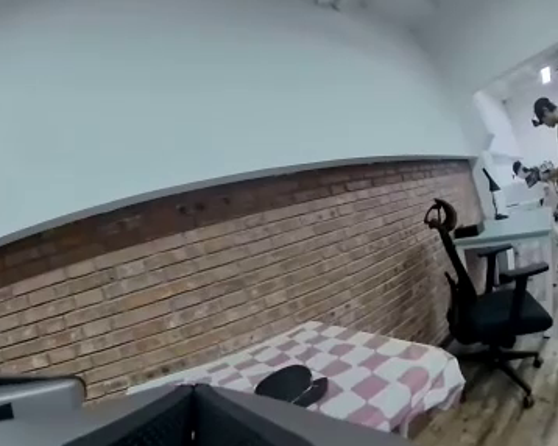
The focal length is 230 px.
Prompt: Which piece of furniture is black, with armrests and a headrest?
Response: An office chair

Prompt: Is the cloth located at column 388, row 370 farther from the camera than the surface at column 184, row 351? Answer in JSON.
Response: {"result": false}

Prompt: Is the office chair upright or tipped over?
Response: The office chair is standing upright.

Prompt: How far off is the spot located at column 292, row 384 from whoever took this picture in millimetres? Answer in JSON.
Response: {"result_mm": 526}

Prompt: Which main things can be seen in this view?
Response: There is a brick and white wall, a checkered cloth with a black object on it, a black office chair, a light-coloured desk and people in the background.

Prompt: From where this photo was taken, how far away is the surface at column 139, row 309 in millimetres? Answer in JSON.
Response: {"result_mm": 706}

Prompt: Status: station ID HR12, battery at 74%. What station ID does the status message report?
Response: HR12

Prompt: Along the optical axis, what's the offset from the surface at column 278, row 237 to the surface at column 328, row 186 in millimetres? Answer in JSON.
Response: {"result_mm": 227}

